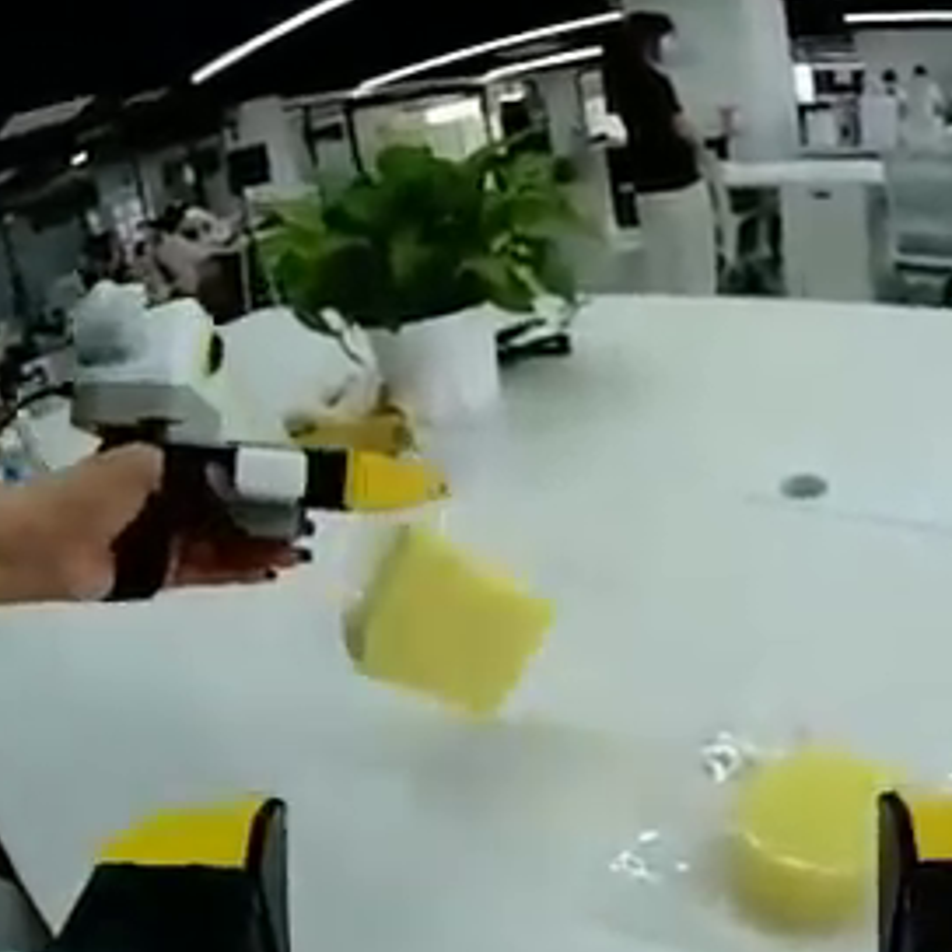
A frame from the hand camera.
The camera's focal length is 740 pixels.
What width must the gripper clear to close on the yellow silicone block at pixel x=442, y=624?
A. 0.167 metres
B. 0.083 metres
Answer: B.
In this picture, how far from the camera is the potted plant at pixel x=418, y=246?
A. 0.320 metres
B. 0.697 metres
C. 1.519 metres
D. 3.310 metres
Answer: B.
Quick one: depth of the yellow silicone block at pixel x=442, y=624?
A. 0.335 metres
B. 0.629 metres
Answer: A.
